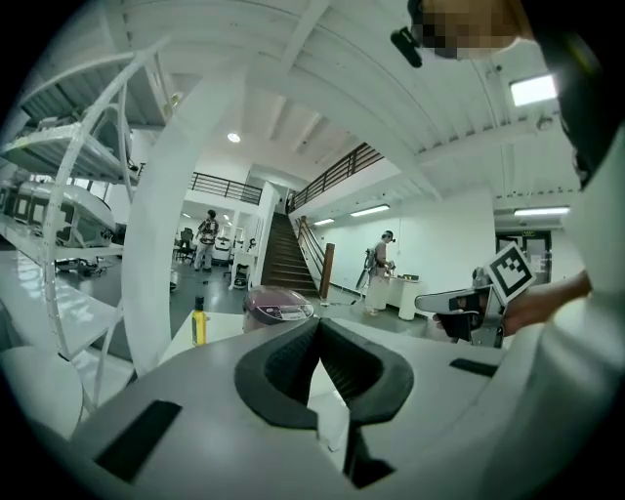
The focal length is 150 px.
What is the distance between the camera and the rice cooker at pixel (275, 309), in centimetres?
46.3 centimetres
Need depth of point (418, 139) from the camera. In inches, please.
56.4 inches
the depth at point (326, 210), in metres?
4.561 metres
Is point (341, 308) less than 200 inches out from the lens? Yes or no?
yes
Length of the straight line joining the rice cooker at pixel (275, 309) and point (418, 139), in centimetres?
240.3 centimetres
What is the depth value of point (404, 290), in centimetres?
248.5 centimetres
